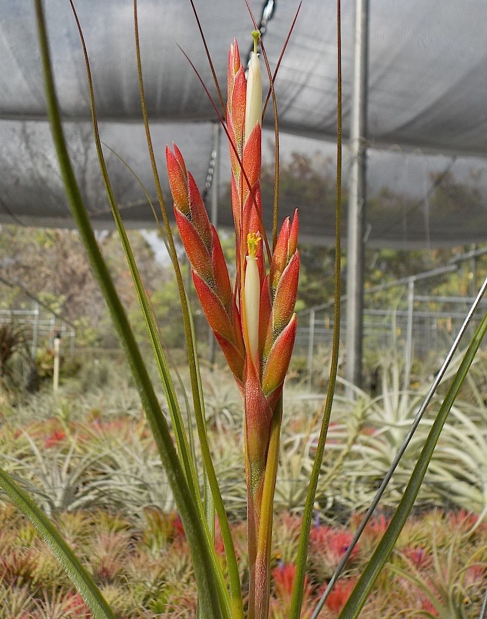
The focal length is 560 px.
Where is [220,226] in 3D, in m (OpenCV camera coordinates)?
(-0.17, -0.61, 4.11)

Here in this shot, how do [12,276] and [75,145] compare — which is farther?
[12,276]

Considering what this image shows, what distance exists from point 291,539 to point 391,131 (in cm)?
228

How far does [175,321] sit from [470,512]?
444 centimetres

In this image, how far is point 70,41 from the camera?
188cm

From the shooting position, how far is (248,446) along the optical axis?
0.26 meters

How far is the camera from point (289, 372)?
3.28 meters

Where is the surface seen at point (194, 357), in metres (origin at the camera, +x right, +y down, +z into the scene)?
(-0.02, 0.02, 0.27)

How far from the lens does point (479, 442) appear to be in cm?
96

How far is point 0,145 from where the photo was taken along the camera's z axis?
2.45 meters

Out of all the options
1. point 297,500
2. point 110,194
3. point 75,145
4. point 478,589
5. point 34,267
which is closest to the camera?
point 110,194

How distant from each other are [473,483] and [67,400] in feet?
4.56

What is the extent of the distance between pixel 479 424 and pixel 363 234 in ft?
2.01

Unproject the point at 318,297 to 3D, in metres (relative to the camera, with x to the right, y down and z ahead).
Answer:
(0.63, -0.10, 4.69)

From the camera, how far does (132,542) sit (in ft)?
2.19

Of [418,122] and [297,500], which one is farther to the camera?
[418,122]

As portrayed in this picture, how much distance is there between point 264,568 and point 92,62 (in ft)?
7.11

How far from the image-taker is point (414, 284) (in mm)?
3824

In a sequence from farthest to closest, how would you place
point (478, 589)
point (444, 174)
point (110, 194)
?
1. point (444, 174)
2. point (478, 589)
3. point (110, 194)

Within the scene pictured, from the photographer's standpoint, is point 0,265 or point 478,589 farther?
point 0,265

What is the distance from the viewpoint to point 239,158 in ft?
0.85

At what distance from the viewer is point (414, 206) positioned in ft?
10.6

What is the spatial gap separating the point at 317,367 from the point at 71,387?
166 cm
